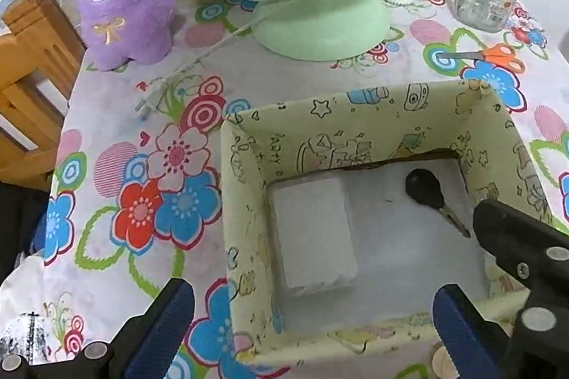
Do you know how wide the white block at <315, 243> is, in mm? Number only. 52
